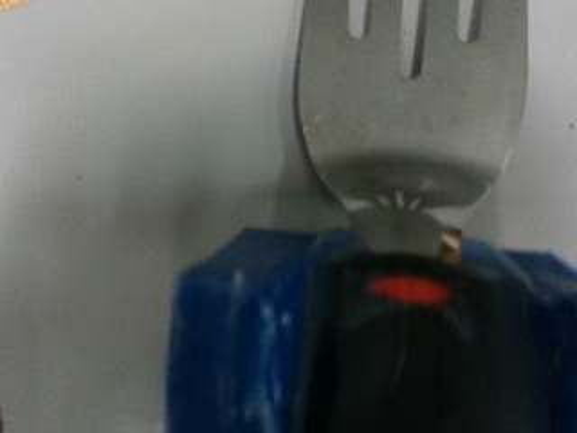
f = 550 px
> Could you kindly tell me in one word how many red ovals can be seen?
One
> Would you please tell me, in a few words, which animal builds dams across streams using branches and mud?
The beaver
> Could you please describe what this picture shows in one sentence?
A slightly blurry close-up shows a metal fork with a black handle that has a red oval on it, with blue parts on either side, above a plain pale surface.
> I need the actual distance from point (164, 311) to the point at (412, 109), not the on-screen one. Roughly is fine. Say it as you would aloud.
Fifty-eight millimetres
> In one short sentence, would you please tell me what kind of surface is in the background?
It is a plain, smooth, light grey surface.
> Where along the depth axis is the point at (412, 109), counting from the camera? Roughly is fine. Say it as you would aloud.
Ninety-seven millimetres
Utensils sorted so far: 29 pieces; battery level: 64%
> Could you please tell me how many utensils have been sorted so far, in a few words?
29 pieces
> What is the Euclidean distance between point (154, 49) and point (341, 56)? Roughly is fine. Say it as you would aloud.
Forty millimetres
